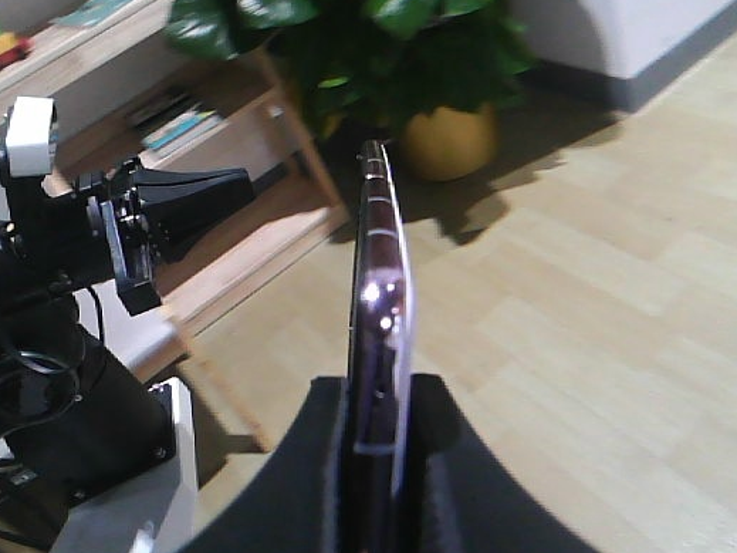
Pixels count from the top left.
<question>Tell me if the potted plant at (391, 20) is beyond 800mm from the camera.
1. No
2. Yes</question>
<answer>2. Yes</answer>
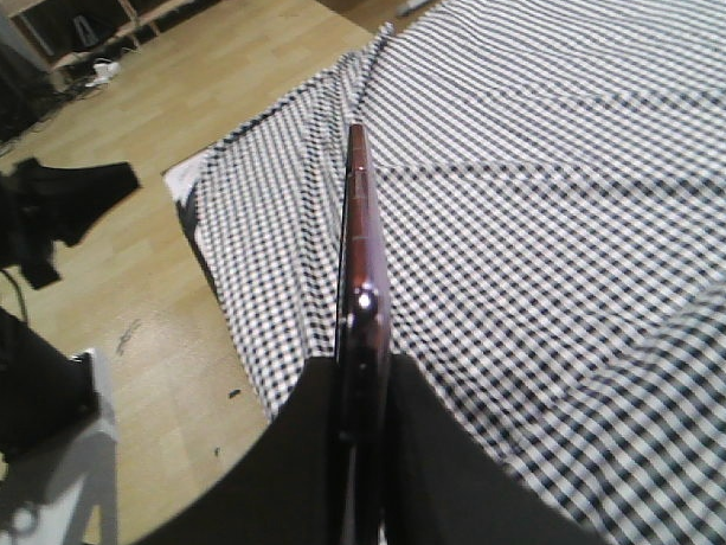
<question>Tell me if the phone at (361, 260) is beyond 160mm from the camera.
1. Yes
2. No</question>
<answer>2. No</answer>
